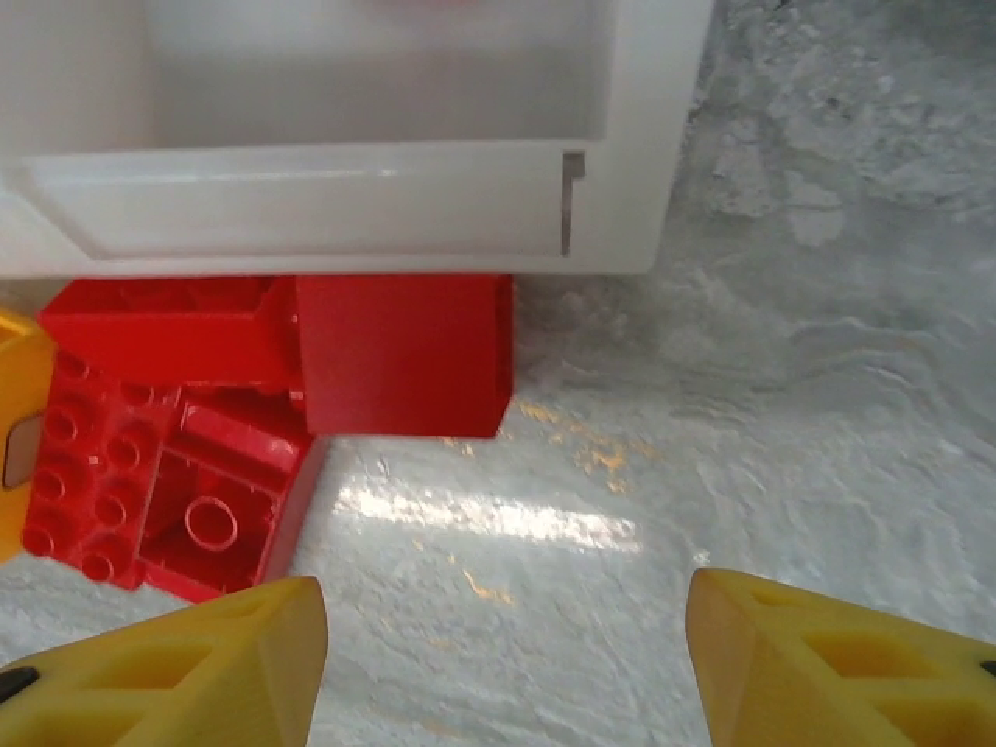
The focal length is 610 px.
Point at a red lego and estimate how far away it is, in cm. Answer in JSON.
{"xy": [406, 354], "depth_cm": 11.4}
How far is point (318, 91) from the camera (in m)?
0.137
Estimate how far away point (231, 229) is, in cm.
10.6
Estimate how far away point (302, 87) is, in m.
0.137
